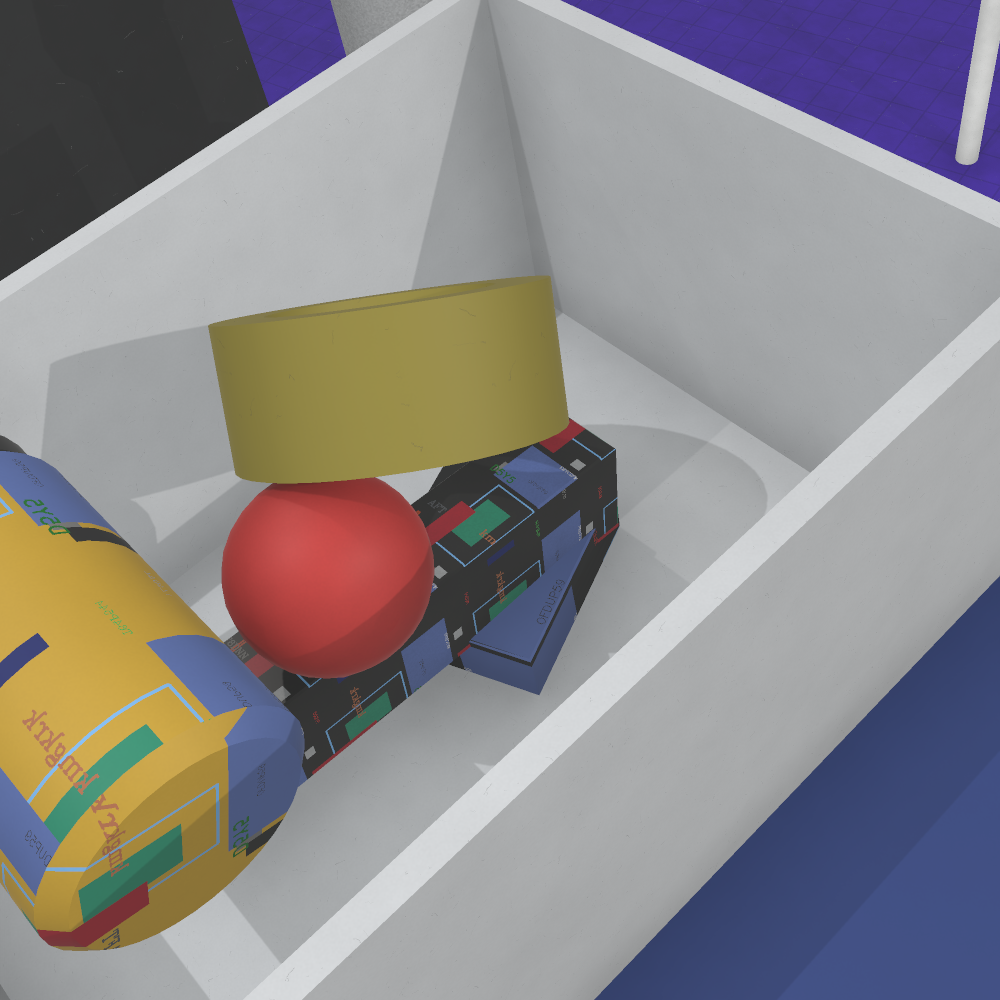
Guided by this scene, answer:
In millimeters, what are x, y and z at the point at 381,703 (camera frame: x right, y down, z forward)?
(-43, 73, 455)

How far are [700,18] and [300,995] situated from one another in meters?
1.871

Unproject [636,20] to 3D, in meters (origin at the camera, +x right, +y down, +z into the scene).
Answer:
(0.208, -0.731, 1.929)

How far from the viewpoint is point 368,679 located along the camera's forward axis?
0.440m

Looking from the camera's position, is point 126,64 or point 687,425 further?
point 126,64

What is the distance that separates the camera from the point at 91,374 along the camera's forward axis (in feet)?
1.501

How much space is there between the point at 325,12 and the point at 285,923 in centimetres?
189.4

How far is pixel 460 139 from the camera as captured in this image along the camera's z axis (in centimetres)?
52.2

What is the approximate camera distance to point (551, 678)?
0.491 meters

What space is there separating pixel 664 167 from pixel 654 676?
0.784 feet

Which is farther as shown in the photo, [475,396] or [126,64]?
[126,64]

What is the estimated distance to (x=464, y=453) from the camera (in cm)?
37.1

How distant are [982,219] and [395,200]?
0.237 meters

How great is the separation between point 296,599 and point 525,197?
26.4cm

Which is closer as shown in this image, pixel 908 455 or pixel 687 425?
pixel 908 455

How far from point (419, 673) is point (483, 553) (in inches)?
2.04

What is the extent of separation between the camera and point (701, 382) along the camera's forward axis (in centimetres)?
55.2

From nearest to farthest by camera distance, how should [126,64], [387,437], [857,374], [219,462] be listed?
[387,437] < [857,374] < [219,462] < [126,64]

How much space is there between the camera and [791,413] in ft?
1.683

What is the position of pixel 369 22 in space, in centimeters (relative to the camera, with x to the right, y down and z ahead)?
(-6.2, -22.5, 59.6)

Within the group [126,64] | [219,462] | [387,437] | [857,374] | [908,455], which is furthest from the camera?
[126,64]

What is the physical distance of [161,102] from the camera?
2.685ft

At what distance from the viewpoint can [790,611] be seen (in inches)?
13.59
